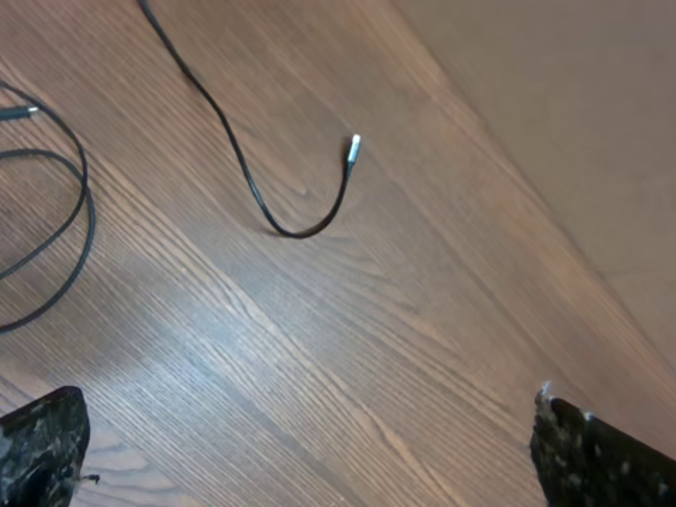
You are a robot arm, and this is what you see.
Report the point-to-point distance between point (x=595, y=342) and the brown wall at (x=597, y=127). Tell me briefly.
Just about 30.9 cm.
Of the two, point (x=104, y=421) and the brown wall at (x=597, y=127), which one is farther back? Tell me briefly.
It's the brown wall at (x=597, y=127).
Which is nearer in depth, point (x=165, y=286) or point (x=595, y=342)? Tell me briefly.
Point (x=165, y=286), it seems.
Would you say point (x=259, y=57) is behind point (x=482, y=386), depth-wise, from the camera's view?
Nope.
